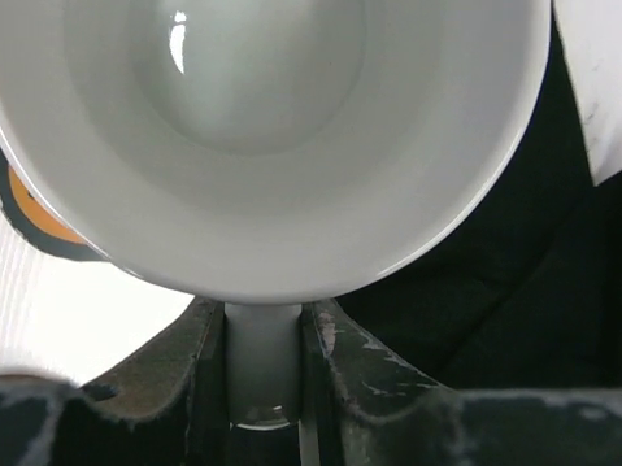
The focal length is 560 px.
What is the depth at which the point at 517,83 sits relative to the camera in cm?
9.6

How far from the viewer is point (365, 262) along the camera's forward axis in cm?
9.7

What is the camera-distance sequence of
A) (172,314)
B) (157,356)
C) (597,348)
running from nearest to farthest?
1. (157,356)
2. (597,348)
3. (172,314)

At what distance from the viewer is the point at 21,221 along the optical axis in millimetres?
270

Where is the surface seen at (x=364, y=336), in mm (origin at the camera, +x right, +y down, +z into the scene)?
(9, 18, 99)

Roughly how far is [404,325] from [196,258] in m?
0.179

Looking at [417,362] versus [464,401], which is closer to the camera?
[464,401]

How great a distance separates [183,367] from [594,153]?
0.883ft

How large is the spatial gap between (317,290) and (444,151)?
0.114 ft

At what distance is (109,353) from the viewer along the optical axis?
28.6 centimetres

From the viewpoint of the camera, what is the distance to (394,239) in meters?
0.099

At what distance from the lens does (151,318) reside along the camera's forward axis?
28.5 centimetres

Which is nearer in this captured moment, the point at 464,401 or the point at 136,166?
the point at 464,401

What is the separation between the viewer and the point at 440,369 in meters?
0.271

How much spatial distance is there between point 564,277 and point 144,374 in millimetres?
234

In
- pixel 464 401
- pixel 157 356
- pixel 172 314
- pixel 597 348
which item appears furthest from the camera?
pixel 172 314

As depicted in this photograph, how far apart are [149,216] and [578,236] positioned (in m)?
0.233

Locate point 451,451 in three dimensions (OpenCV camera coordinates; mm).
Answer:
(8, 12, 33)

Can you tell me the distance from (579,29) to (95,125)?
258mm

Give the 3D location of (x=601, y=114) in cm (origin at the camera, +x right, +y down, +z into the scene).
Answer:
(14.5, -5.9, 28.7)

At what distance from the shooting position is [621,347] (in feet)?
0.819

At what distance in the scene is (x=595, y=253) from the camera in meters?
0.271

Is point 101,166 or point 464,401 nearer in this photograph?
point 464,401
